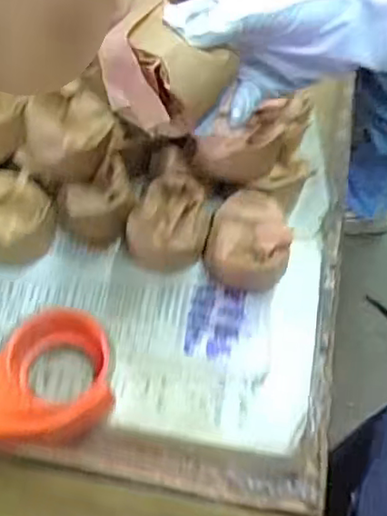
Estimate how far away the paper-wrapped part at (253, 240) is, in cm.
54.8
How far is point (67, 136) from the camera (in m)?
0.52
